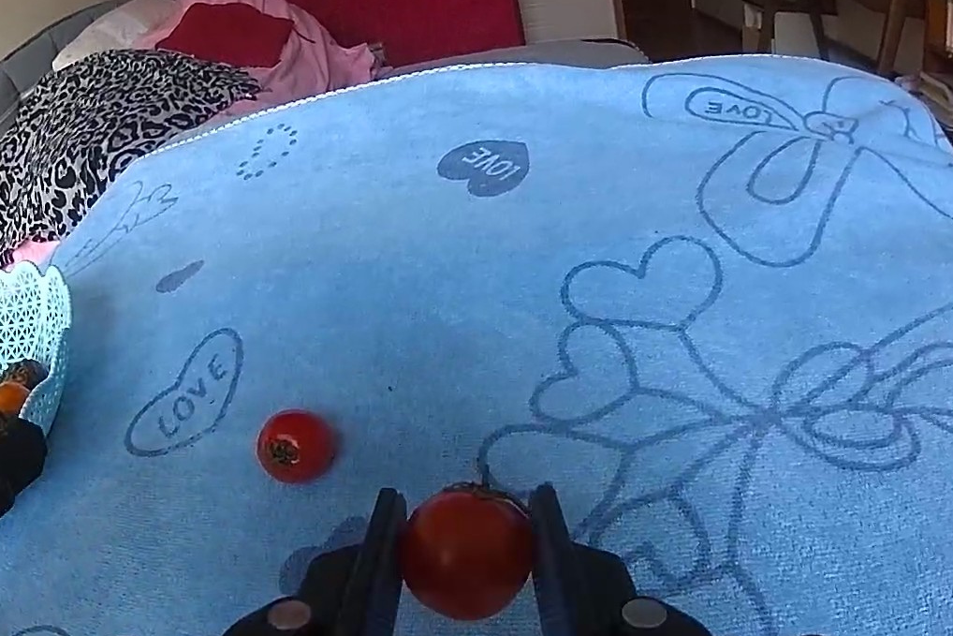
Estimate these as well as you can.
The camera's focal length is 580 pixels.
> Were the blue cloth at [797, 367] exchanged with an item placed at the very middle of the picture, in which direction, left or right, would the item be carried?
right
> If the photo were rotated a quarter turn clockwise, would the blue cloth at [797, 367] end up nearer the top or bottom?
bottom
